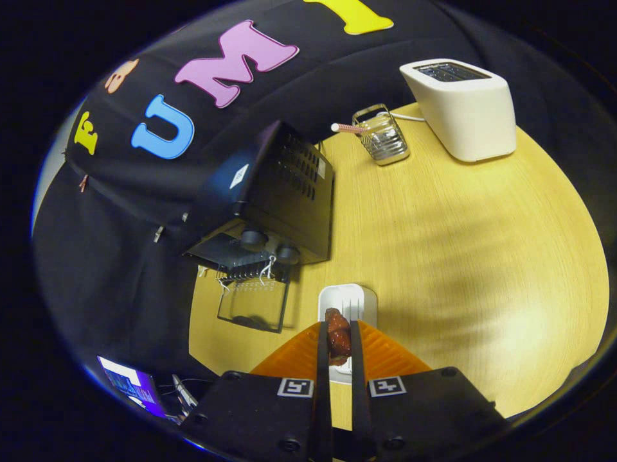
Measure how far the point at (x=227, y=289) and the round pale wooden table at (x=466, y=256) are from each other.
approx. 57.4 centimeters
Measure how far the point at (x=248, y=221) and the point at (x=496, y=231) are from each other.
approx. 30.3 centimeters
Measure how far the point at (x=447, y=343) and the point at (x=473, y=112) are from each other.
approx. 31.9 centimeters
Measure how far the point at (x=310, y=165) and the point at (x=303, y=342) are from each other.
approx. 32.9 centimeters
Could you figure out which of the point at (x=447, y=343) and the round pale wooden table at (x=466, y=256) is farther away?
the round pale wooden table at (x=466, y=256)
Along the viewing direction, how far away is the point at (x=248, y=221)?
approx. 23.6 centimeters
